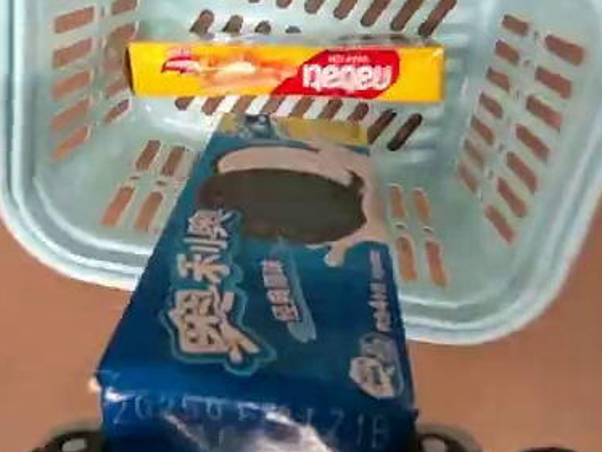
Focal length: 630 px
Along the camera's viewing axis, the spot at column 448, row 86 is 19 inches out.
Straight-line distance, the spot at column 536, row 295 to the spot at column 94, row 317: 16 inches.
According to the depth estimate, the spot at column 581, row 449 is 26 inches from the camera.
